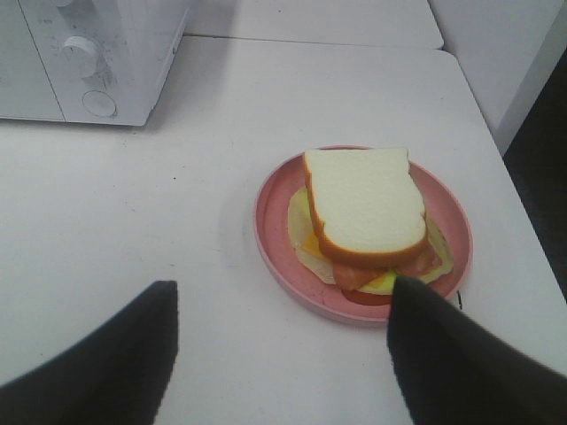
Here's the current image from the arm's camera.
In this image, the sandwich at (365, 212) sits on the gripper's right.
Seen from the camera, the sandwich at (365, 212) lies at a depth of 38.5 cm.
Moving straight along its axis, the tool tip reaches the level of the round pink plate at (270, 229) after 29.0 cm.
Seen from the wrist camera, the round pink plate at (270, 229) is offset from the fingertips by 0.6 cm to the left.
